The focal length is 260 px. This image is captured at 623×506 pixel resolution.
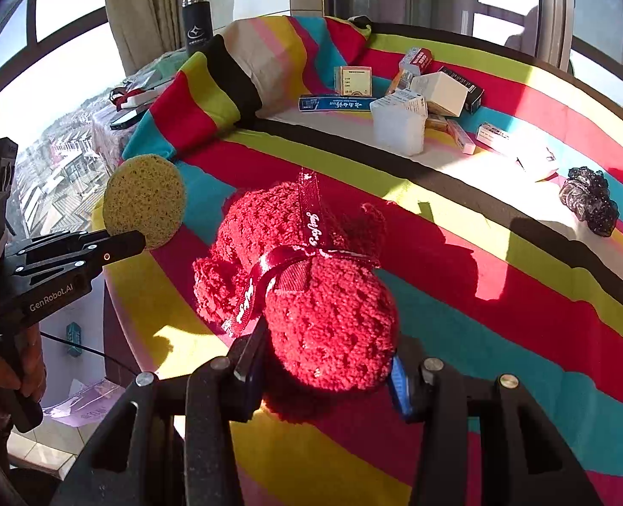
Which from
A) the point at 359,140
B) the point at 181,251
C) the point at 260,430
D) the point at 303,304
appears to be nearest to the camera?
the point at 303,304

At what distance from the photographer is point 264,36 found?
0.998ft

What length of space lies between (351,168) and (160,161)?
0.599 ft

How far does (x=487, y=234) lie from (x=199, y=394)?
22.7 cm

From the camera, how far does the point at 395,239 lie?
0.190m

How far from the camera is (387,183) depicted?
0.238 meters

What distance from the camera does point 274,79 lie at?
345 mm

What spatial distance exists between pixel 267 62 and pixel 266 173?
21.8 cm

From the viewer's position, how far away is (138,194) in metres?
0.168

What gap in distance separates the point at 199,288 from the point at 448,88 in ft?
1.195

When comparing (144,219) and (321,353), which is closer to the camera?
(321,353)

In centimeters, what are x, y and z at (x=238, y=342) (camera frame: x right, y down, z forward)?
(-2.7, 3.3, 9.2)

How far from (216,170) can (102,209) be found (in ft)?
0.501

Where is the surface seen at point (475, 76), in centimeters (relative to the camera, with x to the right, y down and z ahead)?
(26.6, -29.4, 29.9)

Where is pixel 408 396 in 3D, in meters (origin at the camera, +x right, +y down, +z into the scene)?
(0.028, 0.043, 0.066)

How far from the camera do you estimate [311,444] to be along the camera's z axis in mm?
105

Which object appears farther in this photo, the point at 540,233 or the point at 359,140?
the point at 359,140

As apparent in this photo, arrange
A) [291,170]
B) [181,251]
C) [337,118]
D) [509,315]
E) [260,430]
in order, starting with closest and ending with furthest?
[260,430]
[509,315]
[181,251]
[291,170]
[337,118]

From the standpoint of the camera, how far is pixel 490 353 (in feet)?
0.404

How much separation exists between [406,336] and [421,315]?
6.3cm

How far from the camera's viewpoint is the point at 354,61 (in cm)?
41.4

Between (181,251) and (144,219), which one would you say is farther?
(181,251)

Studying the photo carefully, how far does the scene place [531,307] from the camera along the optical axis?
5.35 inches
